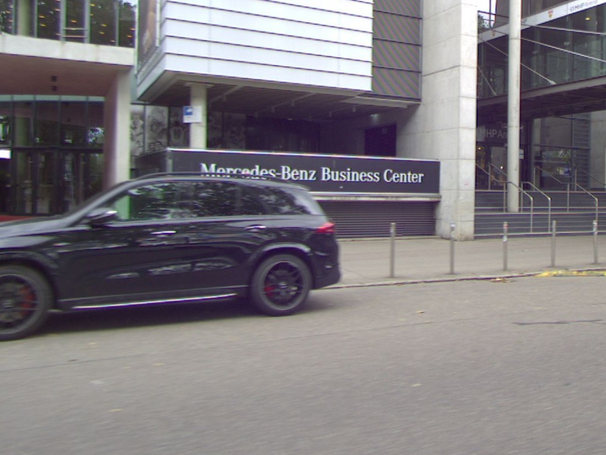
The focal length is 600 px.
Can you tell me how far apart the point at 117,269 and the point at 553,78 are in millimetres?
17380

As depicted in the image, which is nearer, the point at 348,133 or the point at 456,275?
the point at 456,275

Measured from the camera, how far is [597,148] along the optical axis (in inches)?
1158

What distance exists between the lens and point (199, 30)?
15589 mm

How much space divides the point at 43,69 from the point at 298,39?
6670 millimetres

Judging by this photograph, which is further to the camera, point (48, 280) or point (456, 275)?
point (456, 275)

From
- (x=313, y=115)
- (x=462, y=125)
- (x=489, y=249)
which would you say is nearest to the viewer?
(x=489, y=249)

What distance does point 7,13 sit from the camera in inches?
908

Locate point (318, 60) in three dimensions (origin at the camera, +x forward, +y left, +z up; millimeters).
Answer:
(16769, -438, 4509)

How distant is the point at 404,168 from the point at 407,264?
6062 mm

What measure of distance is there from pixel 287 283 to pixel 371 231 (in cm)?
1031

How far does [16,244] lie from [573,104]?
23.9 metres

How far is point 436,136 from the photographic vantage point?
18340mm

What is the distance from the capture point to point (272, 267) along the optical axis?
8083 mm

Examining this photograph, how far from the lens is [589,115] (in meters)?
29.8

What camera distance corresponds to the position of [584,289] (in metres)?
9.23

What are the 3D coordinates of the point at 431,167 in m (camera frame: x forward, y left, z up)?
(18.38, -4.03, 1.78)

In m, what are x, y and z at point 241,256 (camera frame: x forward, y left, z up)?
(7.88, 0.74, -0.35)

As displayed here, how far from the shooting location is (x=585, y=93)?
2252cm

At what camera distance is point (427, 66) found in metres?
18.7

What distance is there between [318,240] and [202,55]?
899cm

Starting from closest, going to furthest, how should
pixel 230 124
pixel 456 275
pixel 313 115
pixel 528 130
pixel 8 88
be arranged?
pixel 456 275 < pixel 8 88 < pixel 230 124 < pixel 313 115 < pixel 528 130

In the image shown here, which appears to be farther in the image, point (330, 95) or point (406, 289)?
point (330, 95)
